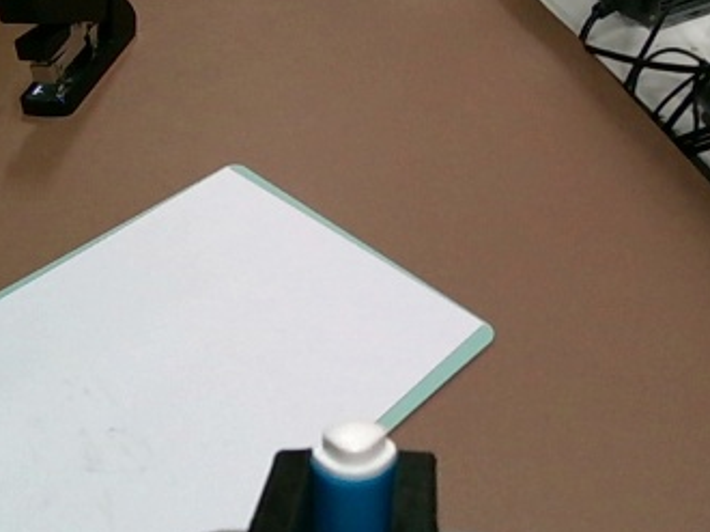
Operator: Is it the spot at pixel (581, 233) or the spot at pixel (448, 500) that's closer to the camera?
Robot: The spot at pixel (448, 500).
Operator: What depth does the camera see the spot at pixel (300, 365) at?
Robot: 42.2 cm.
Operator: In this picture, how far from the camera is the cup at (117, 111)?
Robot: This photo doesn't show any cup.
